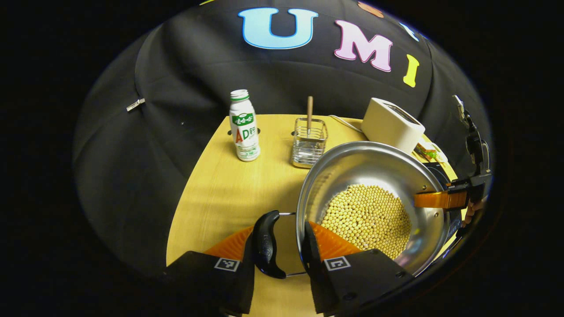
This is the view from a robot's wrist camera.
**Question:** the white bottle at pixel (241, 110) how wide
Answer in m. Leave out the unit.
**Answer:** 0.057

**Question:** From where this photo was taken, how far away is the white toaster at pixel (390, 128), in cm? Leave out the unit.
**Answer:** 32.8

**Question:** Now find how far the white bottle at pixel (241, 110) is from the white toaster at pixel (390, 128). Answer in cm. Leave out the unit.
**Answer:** 42.4

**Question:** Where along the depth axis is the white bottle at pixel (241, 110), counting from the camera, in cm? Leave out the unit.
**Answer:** 26.3

